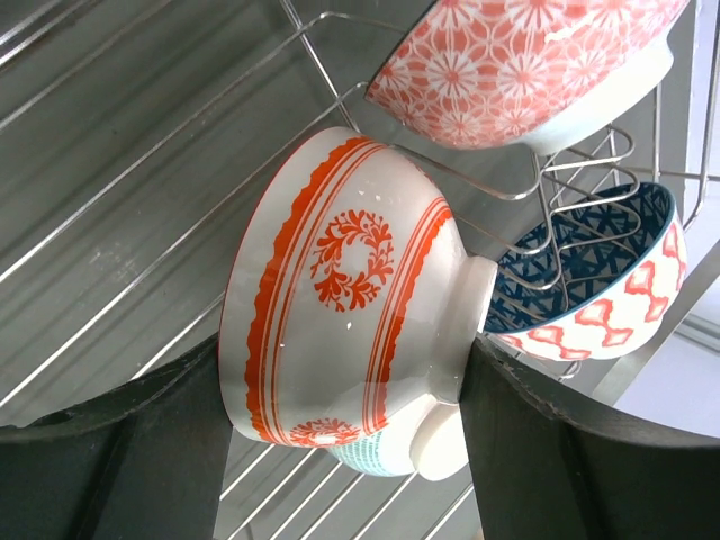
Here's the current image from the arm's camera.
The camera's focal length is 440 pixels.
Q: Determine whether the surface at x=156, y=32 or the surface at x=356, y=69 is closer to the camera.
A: The surface at x=156, y=32
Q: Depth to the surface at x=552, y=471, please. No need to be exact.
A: About 0.07m
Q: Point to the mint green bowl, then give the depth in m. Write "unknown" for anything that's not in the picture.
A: x=388, y=456, 0.22m
